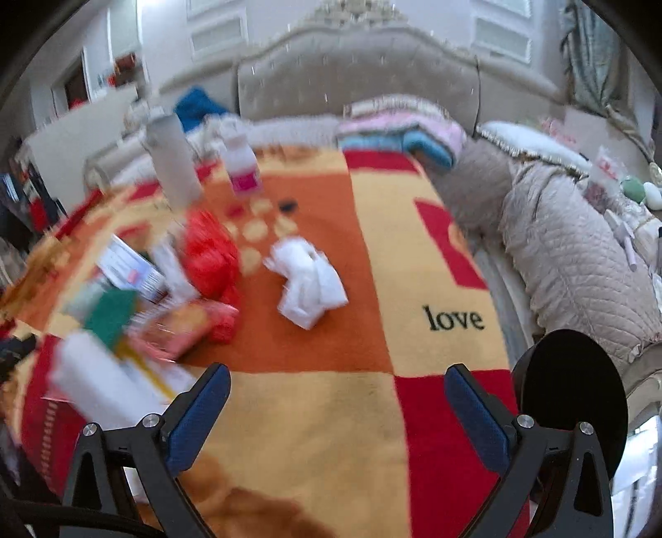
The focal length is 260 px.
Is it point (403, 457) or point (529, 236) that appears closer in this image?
point (403, 457)

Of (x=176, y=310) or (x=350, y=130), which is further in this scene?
(x=350, y=130)

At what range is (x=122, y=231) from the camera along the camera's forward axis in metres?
0.340

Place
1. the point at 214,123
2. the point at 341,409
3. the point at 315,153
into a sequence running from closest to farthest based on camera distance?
the point at 341,409, the point at 315,153, the point at 214,123

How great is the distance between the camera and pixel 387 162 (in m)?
0.415

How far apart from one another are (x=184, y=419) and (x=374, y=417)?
0.381 feet

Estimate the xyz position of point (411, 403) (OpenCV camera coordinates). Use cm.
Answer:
(5.2, 7.3, 15.3)

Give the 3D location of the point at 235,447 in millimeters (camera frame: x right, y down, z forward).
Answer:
(-65, 103, 139)

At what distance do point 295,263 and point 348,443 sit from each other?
0.133 m

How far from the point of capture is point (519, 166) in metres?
0.813

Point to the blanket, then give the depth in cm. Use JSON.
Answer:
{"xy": [314, 414], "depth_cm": 15.3}

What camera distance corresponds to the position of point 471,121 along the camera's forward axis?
3.707ft

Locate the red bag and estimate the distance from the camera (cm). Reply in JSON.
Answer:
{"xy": [210, 260], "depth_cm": 20.7}

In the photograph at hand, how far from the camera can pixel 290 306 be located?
0.620ft

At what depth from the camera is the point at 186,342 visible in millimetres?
171

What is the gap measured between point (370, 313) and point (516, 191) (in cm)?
103.1

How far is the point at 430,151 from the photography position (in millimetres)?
756

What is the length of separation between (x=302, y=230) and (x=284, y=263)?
90mm

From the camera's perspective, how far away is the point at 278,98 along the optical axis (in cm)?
115.8
